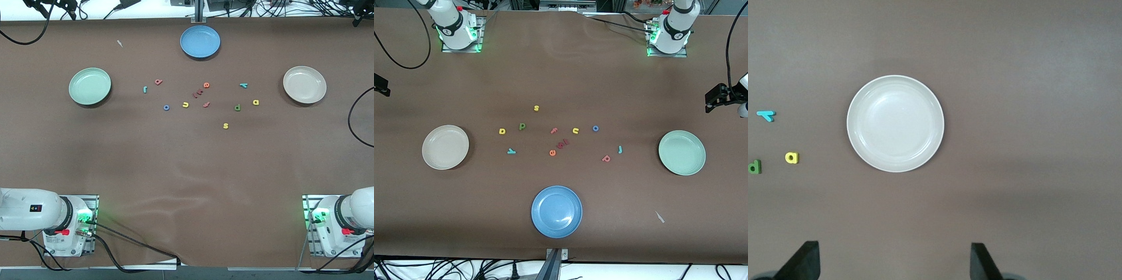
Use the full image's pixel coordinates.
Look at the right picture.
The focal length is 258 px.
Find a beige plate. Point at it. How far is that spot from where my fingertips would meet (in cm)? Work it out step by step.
Where the fingertips would meet: pixel (897, 248), depth ≈ 16.4 cm
Beige plate: pixel (895, 123), depth ≈ 54.4 cm
Ahead = object depth − fingertip depth = 54.4 − 16.4 = 38.0 cm
Right of the fingertips ≈ -3.0 cm
Down from the fingertips ≈ -12.6 cm
Distance = √(ahead² + right² + down²) = √(38.0² + (-3.0)² + (-12.6)²) = 40.1 cm
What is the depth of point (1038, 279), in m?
0.625
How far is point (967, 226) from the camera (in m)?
0.596
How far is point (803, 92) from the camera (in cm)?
53.5
